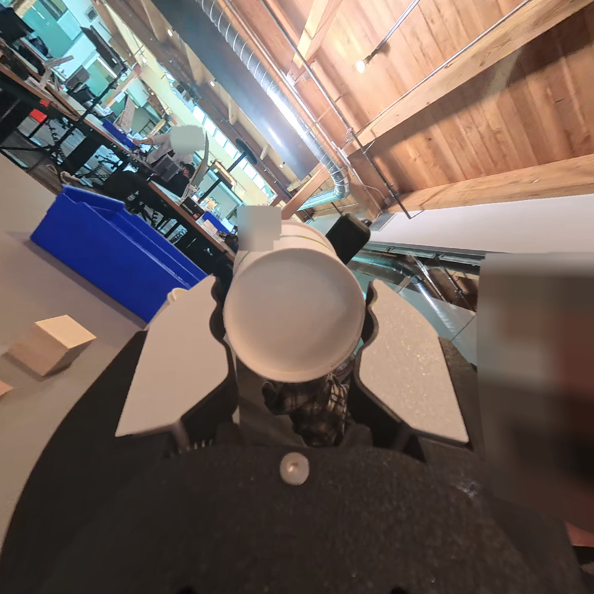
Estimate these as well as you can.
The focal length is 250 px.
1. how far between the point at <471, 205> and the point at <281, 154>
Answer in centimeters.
295.6 cm
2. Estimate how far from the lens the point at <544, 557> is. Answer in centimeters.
4.2 cm
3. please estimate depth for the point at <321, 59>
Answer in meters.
3.336 m
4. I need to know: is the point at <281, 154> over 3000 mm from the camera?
yes
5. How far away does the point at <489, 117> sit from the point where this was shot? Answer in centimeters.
238.2 cm
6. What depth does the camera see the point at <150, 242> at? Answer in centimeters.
59.7 cm
